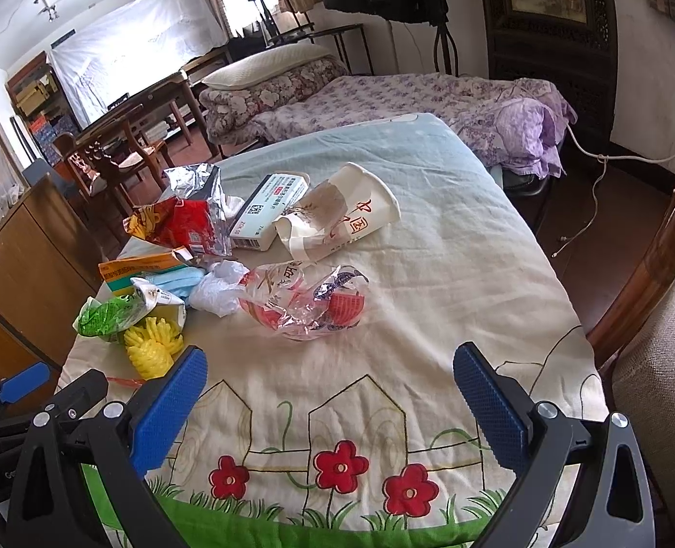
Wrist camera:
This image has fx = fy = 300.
**Question:** Estimate, in the real 3D scene, the distance from pixel x=300, y=502 to the squashed paper cup near x=340, y=216.
[A] 189mm
[B] 96mm
[C] 369mm
**Answer:** A

**Question:** Depth reading at pixel x=139, y=285?
[A] 99mm
[B] 56mm
[C] 176mm
**Answer:** C

**Question:** the depth at the squashed paper cup near x=340, y=216?
[A] 216mm
[B] 462mm
**Answer:** A

**Question:** depth from camera for pixel x=201, y=289
[A] 335mm
[B] 124mm
[C] 76mm
[D] 204mm
**Answer:** D

**Question:** how much behind pixel x=481, y=375 is pixel x=408, y=279
[A] 546mm
[B] 1176mm
[C] 254mm
[D] 118mm
**Answer:** D

**Question:** Say how far pixel x=481, y=375 is from pixel x=335, y=511.
[A] 51mm
[B] 210mm
[C] 104mm
**Answer:** C

